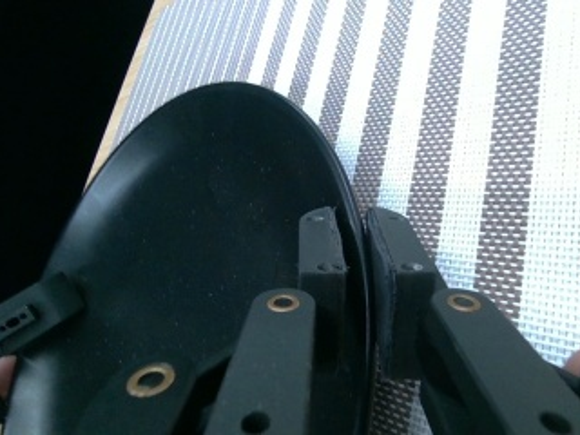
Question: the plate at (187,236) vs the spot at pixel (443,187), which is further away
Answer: the plate at (187,236)

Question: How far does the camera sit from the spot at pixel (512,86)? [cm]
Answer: 10.8 centimeters

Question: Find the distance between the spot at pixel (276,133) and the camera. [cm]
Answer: 15.1 centimeters

